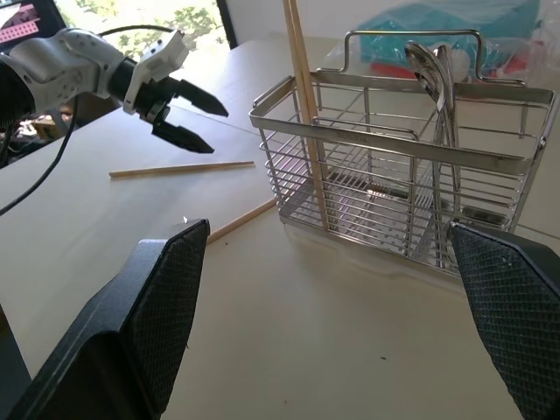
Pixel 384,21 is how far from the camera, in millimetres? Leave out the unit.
580
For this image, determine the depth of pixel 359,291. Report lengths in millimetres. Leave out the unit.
304
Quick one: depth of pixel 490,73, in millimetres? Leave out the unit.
479
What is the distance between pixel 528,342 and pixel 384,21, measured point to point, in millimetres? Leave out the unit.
633
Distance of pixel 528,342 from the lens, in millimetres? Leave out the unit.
68
